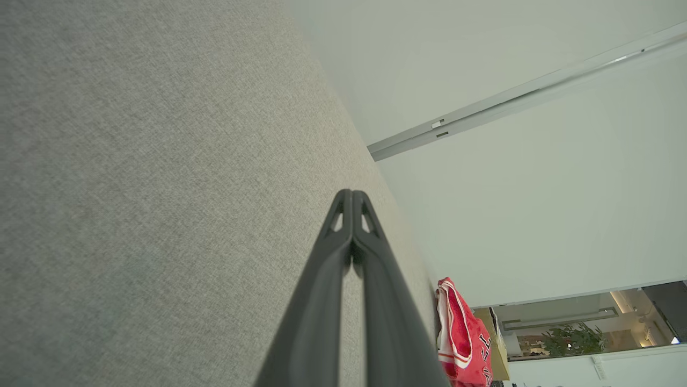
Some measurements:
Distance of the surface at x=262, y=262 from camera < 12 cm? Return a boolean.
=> False
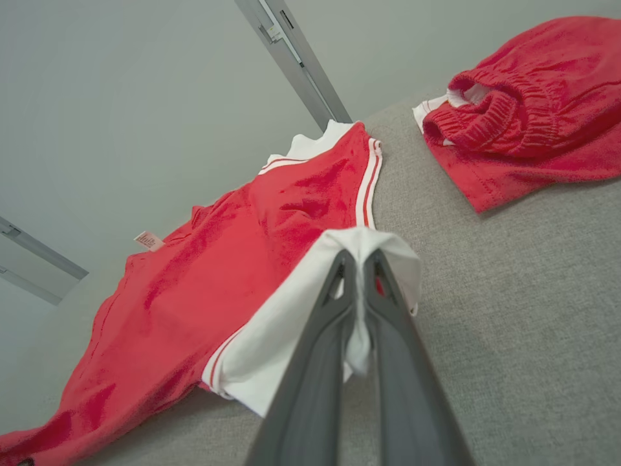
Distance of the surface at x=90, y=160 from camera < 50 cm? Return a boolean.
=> False
